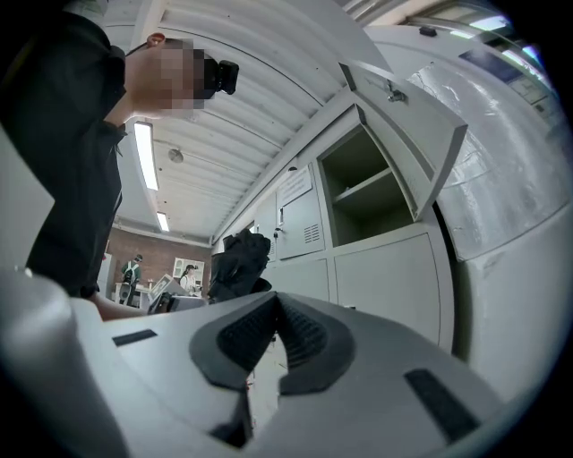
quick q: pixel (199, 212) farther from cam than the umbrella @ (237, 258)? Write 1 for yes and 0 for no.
1
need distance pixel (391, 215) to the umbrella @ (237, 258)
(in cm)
71.3 cm
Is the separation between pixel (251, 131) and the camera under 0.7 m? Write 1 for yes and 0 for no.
0
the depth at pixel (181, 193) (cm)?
226.2 cm
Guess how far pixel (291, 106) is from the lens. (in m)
1.132 m
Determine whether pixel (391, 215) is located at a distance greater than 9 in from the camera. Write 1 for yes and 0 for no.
1
